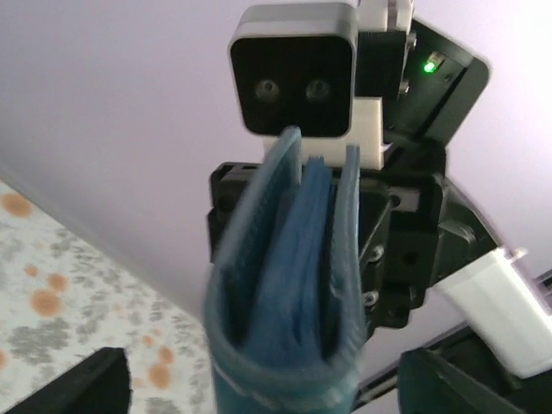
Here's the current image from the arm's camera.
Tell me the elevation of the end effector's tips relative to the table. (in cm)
Approximately 43 centimetres
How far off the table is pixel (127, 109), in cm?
Approximately 20 centimetres
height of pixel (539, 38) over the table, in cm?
Approximately 68 centimetres
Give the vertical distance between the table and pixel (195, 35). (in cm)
Approximately 36 centimetres
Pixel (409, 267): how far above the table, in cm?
Approximately 45 centimetres
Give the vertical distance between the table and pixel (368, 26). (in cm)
Approximately 50 centimetres
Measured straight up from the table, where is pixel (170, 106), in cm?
Approximately 25 centimetres
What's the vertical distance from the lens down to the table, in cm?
Approximately 49 centimetres
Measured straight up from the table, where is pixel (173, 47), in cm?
Approximately 32 centimetres
